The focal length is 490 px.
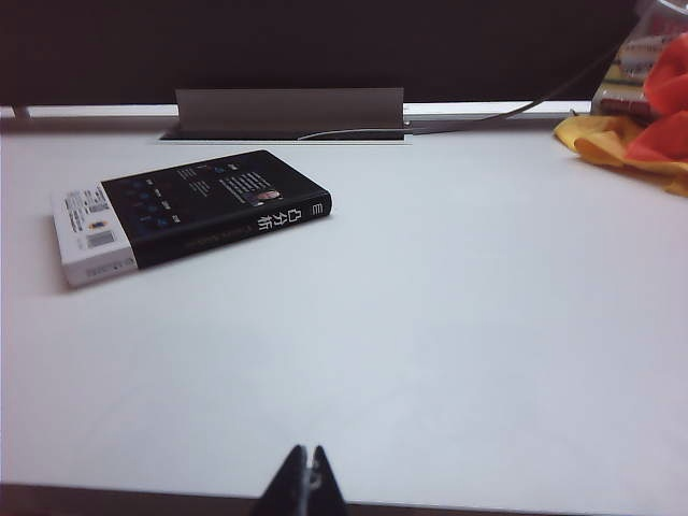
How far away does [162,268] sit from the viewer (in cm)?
42.9

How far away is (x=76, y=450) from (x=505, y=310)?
0.289 metres

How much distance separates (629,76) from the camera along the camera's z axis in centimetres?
64.3

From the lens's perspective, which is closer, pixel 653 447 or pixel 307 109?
pixel 653 447

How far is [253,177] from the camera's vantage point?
1.777 feet

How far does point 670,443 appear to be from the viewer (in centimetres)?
25.9

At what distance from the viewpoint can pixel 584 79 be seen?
753mm

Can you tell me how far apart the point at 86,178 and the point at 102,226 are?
0.209 meters

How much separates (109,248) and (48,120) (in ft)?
1.967

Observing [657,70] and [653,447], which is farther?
[657,70]

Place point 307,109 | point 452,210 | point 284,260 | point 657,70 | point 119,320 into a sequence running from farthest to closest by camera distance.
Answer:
point 307,109 → point 657,70 → point 452,210 → point 284,260 → point 119,320

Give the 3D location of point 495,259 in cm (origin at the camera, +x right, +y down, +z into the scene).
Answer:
(12.6, 0.3, 42.5)

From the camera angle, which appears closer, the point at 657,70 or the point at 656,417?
the point at 656,417

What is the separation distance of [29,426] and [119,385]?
0.051 metres

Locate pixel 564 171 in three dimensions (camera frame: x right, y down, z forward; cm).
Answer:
(25.8, -10.2, 58.9)

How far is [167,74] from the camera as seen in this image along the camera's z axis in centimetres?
80.6

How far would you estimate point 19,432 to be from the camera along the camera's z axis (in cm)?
28.0

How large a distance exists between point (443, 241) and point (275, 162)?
0.237m

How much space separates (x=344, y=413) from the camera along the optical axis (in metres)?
0.285

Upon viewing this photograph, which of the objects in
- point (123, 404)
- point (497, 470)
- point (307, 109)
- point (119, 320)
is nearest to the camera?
point (497, 470)

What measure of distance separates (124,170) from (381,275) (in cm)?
41.4

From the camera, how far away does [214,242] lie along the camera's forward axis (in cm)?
45.3

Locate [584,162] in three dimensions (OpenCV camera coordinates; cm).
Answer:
(29.1, -11.6, 61.1)
